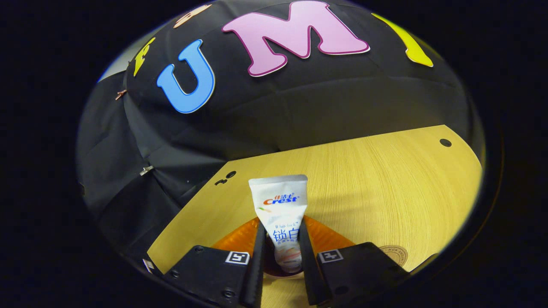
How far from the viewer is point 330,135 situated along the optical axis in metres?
0.446

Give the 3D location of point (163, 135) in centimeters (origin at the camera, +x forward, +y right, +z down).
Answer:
(58.5, -63.1, -14.2)

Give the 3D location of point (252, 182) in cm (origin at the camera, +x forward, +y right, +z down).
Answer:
(11.6, -1.9, 2.4)

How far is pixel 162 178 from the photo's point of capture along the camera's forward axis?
64.8cm

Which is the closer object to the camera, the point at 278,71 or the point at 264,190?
the point at 264,190

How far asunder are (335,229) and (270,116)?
40.2 centimetres

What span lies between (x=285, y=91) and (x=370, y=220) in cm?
41.0

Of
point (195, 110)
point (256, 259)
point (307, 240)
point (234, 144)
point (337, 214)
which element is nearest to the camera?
point (256, 259)

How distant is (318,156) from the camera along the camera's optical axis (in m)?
0.428

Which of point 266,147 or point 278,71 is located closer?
point 278,71

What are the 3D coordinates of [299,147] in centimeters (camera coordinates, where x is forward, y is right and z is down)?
(52.4, 9.6, -4.4)

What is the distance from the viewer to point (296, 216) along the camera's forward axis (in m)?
0.111

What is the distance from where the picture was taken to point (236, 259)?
0.060 metres

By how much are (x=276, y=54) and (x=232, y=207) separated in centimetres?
51.0

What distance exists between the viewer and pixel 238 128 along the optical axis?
0.503 m

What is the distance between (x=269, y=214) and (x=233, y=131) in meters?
0.467

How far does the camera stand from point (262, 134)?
1.669 ft

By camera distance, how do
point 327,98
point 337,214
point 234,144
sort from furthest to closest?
point 234,144, point 327,98, point 337,214

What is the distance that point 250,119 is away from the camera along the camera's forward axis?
0.463 m

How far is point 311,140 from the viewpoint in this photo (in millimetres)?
485

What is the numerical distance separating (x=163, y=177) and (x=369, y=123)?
1.079 m

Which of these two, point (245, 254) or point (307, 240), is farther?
point (307, 240)

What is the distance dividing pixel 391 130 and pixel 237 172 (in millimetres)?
637
